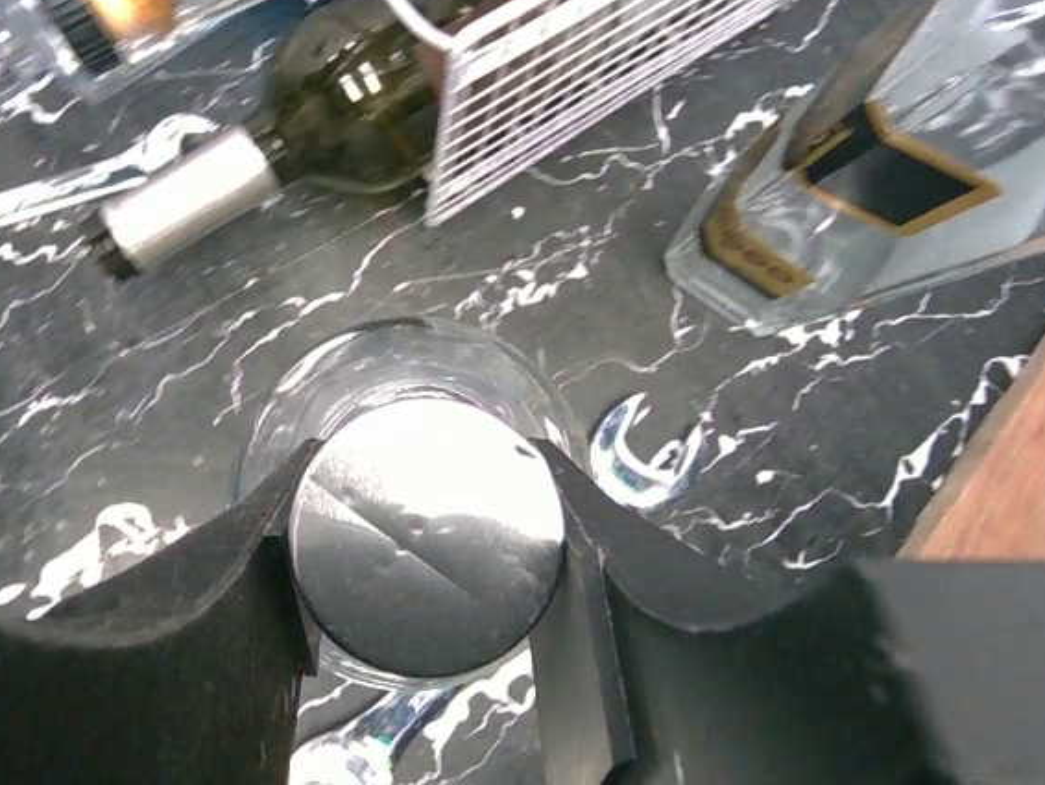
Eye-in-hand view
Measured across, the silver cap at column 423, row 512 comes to 0.032 m.
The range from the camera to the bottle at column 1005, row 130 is 0.180 m.
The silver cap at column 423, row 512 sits 0.095 m from the camera.
